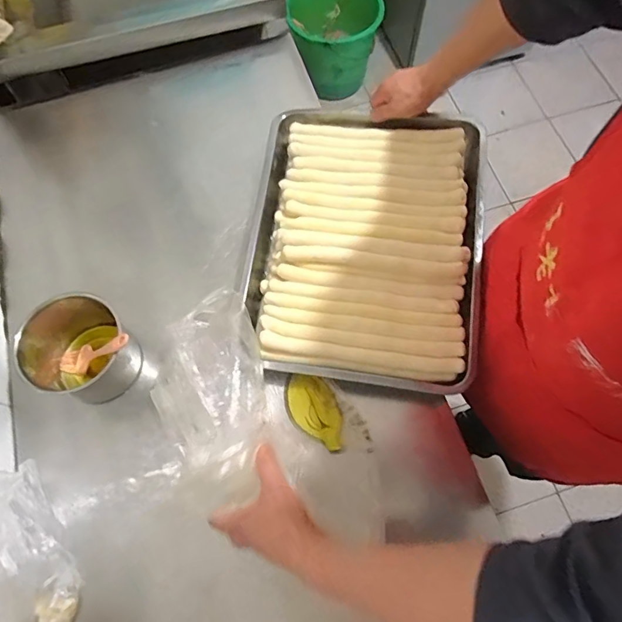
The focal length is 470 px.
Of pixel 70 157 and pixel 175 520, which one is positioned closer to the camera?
pixel 175 520

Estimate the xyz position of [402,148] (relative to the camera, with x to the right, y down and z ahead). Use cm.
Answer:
(14.0, -25.0, 71.9)

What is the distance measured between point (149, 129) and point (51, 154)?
184 millimetres

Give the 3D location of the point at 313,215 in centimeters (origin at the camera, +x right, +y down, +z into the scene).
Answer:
(0.3, -14.5, 70.4)

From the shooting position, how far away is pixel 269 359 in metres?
0.644

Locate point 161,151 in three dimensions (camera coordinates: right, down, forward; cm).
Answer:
(-29.4, -31.2, 91.6)

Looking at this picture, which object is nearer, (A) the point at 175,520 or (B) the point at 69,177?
(A) the point at 175,520

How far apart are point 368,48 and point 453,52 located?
131.5 centimetres

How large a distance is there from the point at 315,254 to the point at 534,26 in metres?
0.366

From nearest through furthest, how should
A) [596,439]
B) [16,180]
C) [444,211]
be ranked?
[596,439] < [444,211] < [16,180]

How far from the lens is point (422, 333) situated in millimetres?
640

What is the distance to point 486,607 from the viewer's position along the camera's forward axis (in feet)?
0.991

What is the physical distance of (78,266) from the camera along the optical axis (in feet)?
2.673

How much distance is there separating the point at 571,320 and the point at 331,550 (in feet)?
0.945

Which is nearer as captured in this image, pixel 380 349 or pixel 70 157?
pixel 380 349

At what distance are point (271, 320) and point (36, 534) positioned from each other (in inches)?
15.41

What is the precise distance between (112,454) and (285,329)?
290mm

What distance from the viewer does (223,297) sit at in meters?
0.699

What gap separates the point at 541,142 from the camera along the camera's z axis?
69.73 inches

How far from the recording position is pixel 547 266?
0.428 meters

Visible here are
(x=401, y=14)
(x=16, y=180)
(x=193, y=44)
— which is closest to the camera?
(x=16, y=180)

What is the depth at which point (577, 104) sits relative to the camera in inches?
69.40

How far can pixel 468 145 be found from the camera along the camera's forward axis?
0.726 metres
